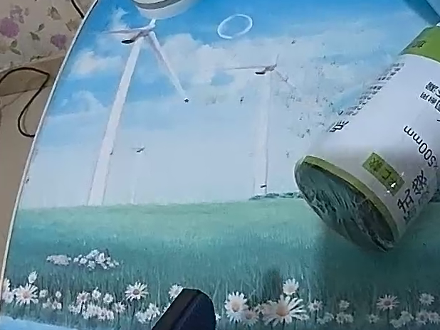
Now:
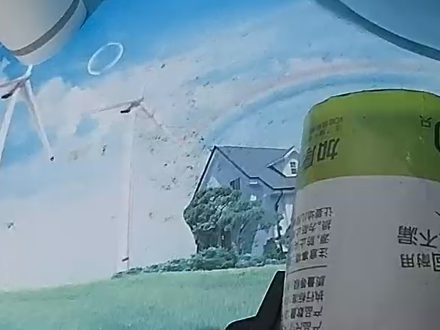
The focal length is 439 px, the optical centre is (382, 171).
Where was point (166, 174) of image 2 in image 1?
[301, 126]
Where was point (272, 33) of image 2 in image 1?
[384, 33]
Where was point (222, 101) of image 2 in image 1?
[346, 78]
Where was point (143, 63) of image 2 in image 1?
[273, 37]
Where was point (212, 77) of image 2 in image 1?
[336, 58]
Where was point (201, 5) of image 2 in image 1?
out of view
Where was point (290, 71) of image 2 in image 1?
hidden
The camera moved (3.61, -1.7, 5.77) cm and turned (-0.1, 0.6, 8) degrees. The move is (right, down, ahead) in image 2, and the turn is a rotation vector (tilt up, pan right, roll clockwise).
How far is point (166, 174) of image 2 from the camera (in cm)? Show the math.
In image 1: (301, 126)
Lens distortion: too large to triangulate
Depth by eye ≈ 14.8 cm
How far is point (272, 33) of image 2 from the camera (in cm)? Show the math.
In image 1: (384, 33)
Lens distortion: too large to triangulate
Depth by eye ≈ 18.2 cm
